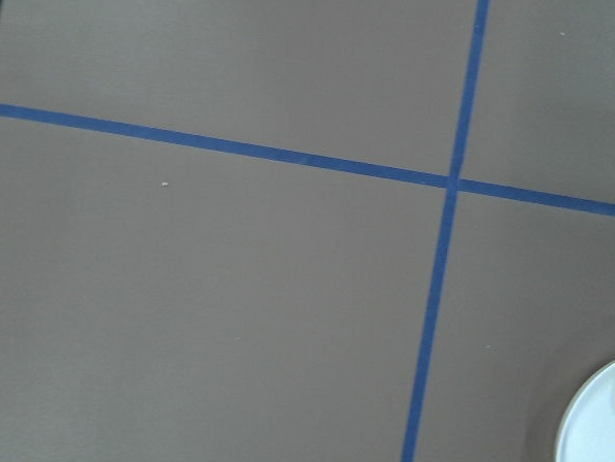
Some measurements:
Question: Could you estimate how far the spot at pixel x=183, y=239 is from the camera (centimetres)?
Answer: 42.8 centimetres or so.

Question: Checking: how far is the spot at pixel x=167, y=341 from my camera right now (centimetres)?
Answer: About 42.5 centimetres from the camera.

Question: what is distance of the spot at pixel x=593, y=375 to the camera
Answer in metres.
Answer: Somewhere near 0.389 metres.

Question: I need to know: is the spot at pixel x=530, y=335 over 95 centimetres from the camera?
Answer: no

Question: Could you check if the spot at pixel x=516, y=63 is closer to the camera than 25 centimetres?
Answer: no

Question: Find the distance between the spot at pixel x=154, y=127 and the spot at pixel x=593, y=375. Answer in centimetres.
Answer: Looks like 41.7 centimetres.

